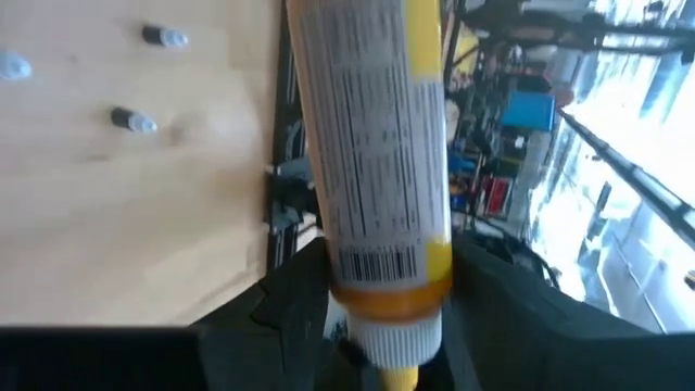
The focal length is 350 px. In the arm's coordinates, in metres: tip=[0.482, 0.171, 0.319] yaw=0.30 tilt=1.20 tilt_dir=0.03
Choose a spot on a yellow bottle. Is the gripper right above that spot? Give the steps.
Yellow bottle: at (374, 152)
Spot straight below the gripper: left of the image
Error right in the image ≈ -0.009 m (as if seen from straight overhead; perspective puts the point's pixel right of the landing spot)
Error up in the image ≈ 0.041 m
Image right, in the arm's axes = (cos(yaw), sin(yaw)) = (cos(0.30), sin(0.30)) = (0.955, 0.296)
Image up, in the arm's axes = (-sin(yaw), cos(yaw)) = (-0.296, 0.955)
Move = error right * image right + error up * image up = -0.009 * (0.955, 0.296) + 0.041 * (-0.296, 0.955) = (-0.021, 0.036) m
New position = tip + move = (0.482, 0.171) + (-0.021, 0.036) = (0.461, 0.207) m
Length of the move = sqrt((-0.021)^2 + 0.036^2) = 0.042 m
Lined up (within 0.02 m)? 0.042 >= 0.02, so no
